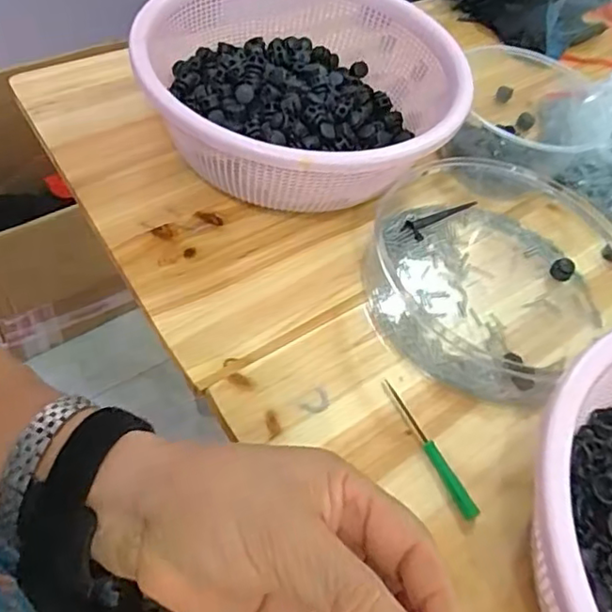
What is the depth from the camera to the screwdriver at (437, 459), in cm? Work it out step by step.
Opposite edges: (385, 379), (474, 519)
True span across the line of sight ≈ 10.7 cm
Span in the image = √((474 - 385)² + (519 - 379)²) = 166 px
Focal length ≈ 600 px
Depth = focal length · true span / span in the image = 600 · 10.7 / 166 = 38.7 cm
